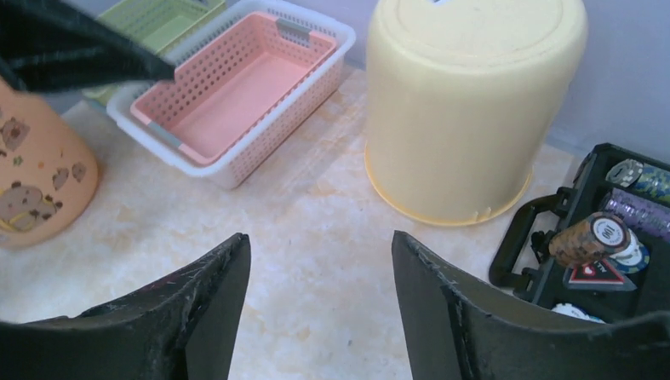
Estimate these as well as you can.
> Camera distance of the spot at pixel x=431, y=175? Reply in plain English.
From the viewpoint of this photo, the spot at pixel x=431, y=175 is 419mm away.
> Work out how far the spot at pixel x=611, y=37 is from the camera's viewpoint. Reply in plain English.
Along the camera's viewing axis, the spot at pixel x=611, y=37 is 423mm out.
> Need depth of the spot at pixel x=64, y=59 from the camera. Reply in plain English.
The distance from the camera to the spot at pixel x=64, y=59 is 195mm.
> Could you work out the distance between the spot at pixel x=431, y=175 and the spot at pixel x=611, y=37? Reply in plain English.
In the real scene, the spot at pixel x=431, y=175 and the spot at pixel x=611, y=37 are separated by 264mm, point to point.
> what is distance between the spot at pixel x=180, y=53 and the spot at pixel x=403, y=150
Reply in plain English.
Going straight from the spot at pixel x=180, y=53 to the spot at pixel x=403, y=150 covers 439mm.
> Work out how far the spot at pixel x=455, y=220 is from the spot at pixel x=510, y=38. Reply in plain English.
The segment joining the spot at pixel x=455, y=220 and the spot at pixel x=510, y=38 has a length of 236mm.
> Compare the depth of the spot at pixel x=180, y=53 and the spot at pixel x=510, y=38; which is closer to the camera? Reply in plain English.
Between the spot at pixel x=180, y=53 and the spot at pixel x=510, y=38, the one more in the foreground is the spot at pixel x=510, y=38.
